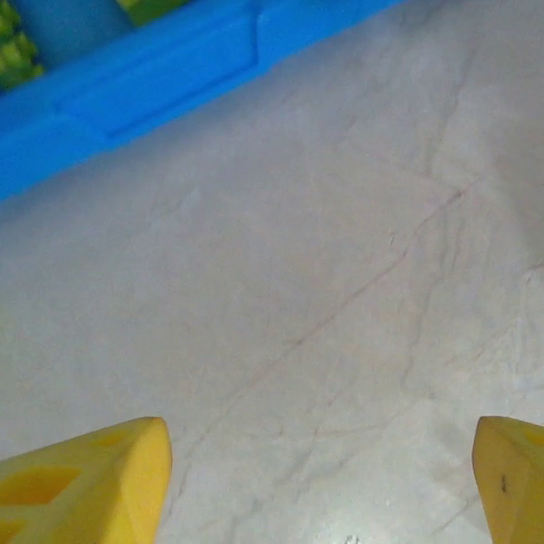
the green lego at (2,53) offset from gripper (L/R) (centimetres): left by 11.9
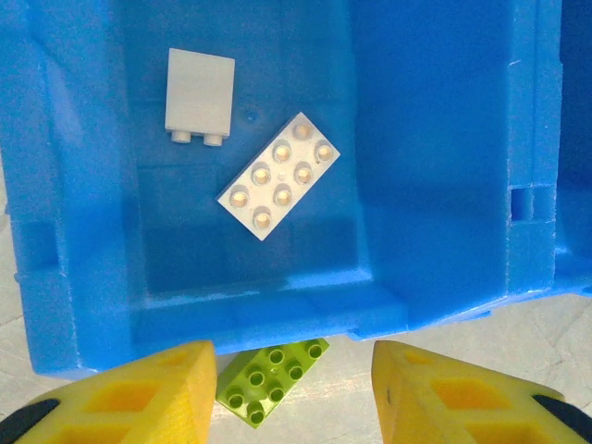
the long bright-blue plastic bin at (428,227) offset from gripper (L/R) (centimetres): right by 6.1
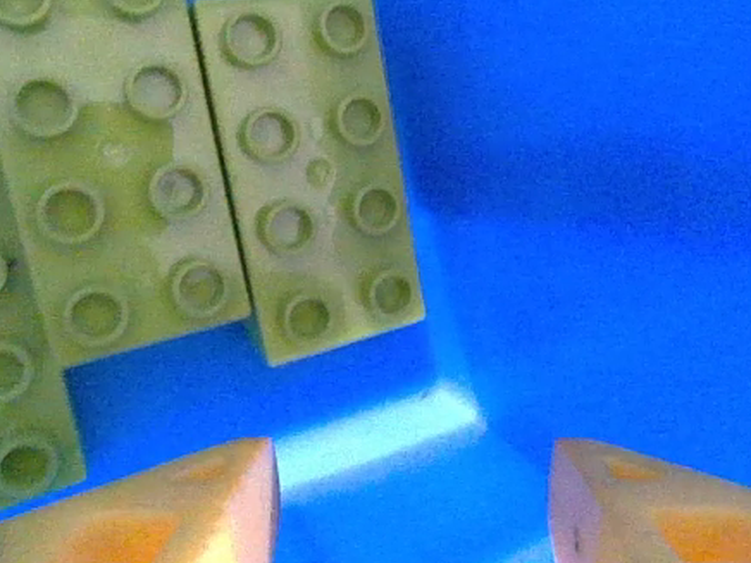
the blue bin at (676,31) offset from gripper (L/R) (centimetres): right by 3.0
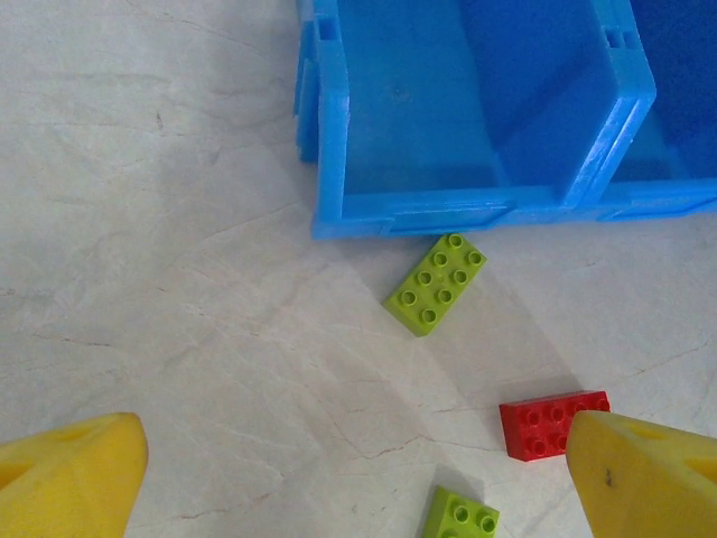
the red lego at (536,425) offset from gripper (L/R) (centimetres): right by 10.6
